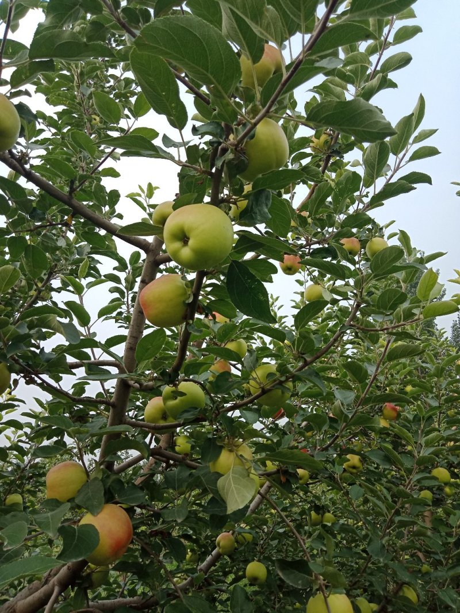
| the ripening apple at (198,236) width estimate (mm) | 68 |
| the small unripe apple at (65,481) est. width (mm) | 62 |
| the red blushed apple at (109,534) width, estimated (mm) | 74 |
| the red blushed apple at (109,534) distance from lens (mm) | 709 |
| lens-to-small unripe apple at (65,481) distance (mm) | 771 |
